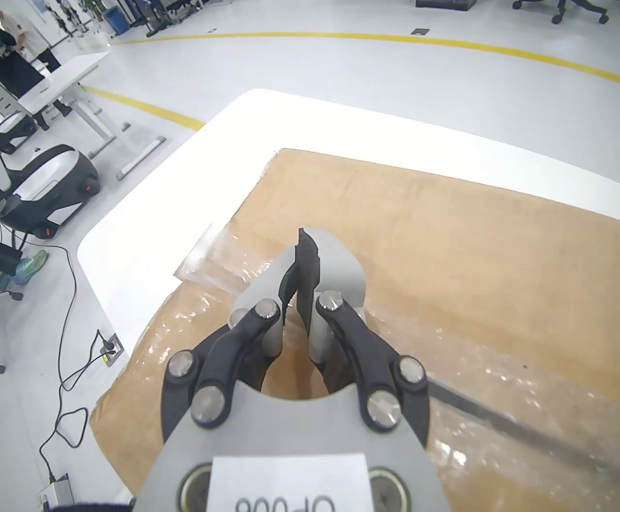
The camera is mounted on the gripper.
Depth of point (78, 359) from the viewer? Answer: 1.054 meters.
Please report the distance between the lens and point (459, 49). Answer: 1.453 meters.
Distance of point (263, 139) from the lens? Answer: 0.483 meters.
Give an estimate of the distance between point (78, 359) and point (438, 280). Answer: 1.579 meters.
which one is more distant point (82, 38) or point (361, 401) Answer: Point (82, 38).
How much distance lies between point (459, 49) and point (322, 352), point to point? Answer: 2.220 meters.
